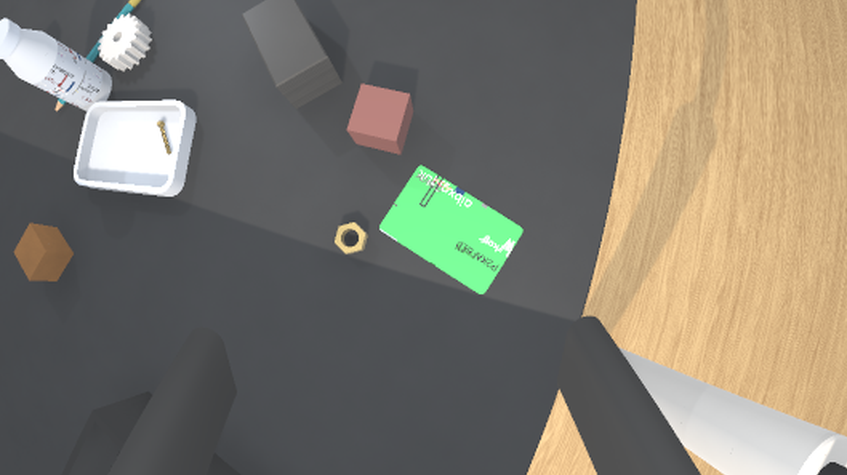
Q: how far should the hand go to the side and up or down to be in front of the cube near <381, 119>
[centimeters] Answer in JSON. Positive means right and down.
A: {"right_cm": -0.5, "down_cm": -0.9}
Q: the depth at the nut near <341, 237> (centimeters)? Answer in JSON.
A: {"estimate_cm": 31.1}
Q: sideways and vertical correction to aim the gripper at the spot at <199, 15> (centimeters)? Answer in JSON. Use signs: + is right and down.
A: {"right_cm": -17.2, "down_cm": -9.4}
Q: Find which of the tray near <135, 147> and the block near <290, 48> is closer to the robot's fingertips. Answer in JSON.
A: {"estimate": "block"}
